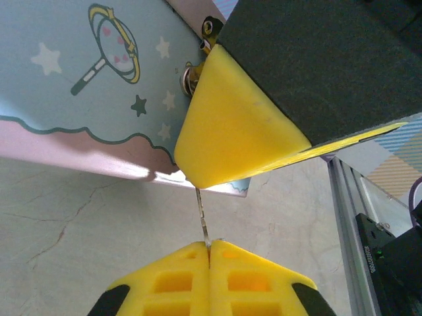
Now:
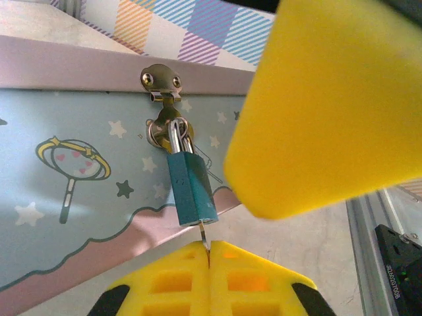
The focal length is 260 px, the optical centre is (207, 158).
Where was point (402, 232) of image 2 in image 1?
[377, 221]
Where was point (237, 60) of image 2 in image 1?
hidden
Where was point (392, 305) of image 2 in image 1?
[368, 277]
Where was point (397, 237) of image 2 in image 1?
[374, 224]
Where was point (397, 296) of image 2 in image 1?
[372, 270]
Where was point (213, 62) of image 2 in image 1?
hidden
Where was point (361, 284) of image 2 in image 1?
[344, 259]
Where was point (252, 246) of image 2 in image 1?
[256, 218]
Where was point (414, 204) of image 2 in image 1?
[387, 201]
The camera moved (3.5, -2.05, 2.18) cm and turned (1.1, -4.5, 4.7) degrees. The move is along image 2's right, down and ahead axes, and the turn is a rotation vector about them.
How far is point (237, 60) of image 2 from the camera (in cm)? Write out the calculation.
In image 1: hidden, so can't triangulate
Estimated depth ≈ 55.1 cm
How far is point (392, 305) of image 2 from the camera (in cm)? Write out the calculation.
In image 1: (368, 277)
Lens distortion: small
Without the rotation = (368, 277) rotated by (-1.1, 4.5, -4.7) degrees = (410, 275)
Disparity in y = 275 − 305 = -30 px
Pixels from centre = 275 − 158 = 117 px
Depth = (focal length × move down − pixels from centre × move ahead) ÷ disparity = (260 × (-2.05) − 117 × 2.18) ÷ (-30) = (-533 − 255.06) ÷ (-30) = -788.06 ÷ (-30) = 26.3 cm
